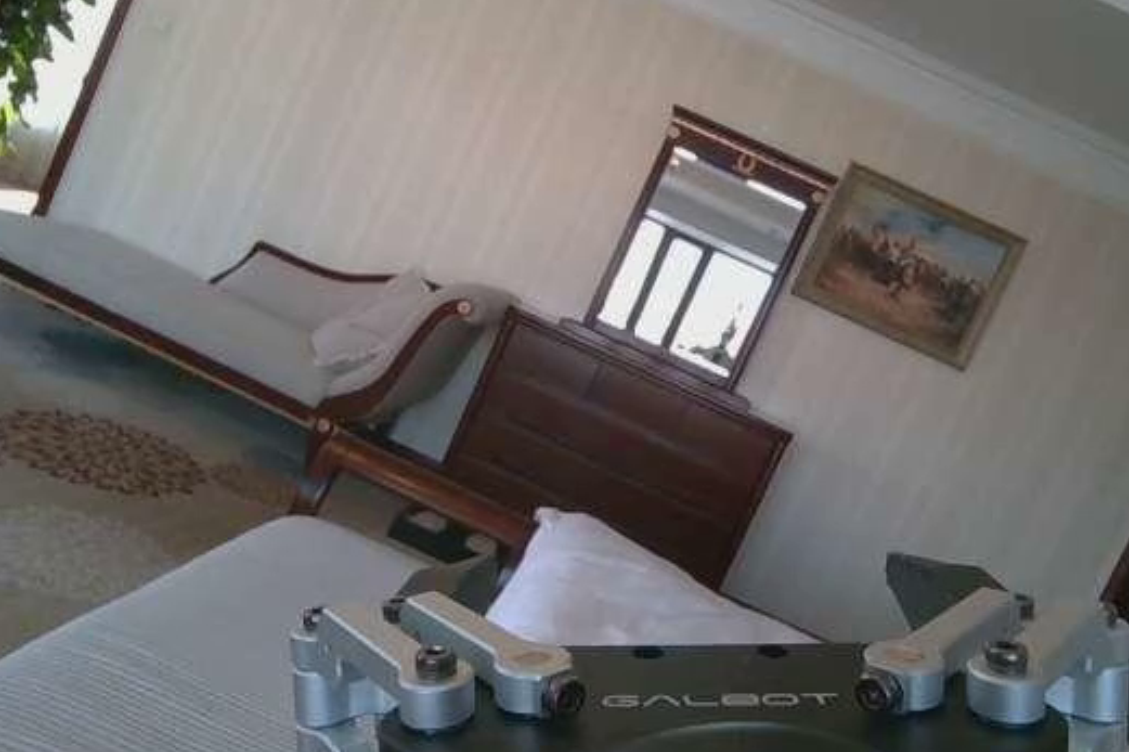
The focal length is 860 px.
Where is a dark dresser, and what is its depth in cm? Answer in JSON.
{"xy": [573, 423], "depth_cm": 319.3}
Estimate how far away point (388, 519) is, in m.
3.054
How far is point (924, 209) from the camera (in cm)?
357.0
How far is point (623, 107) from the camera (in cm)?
359.1
